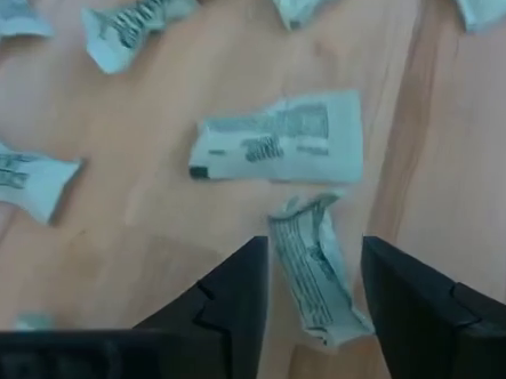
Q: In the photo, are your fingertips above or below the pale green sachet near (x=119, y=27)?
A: below
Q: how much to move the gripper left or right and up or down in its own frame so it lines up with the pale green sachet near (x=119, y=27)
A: left by 8 centimetres / up by 7 centimetres
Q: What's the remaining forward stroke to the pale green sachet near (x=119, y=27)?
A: 7 centimetres
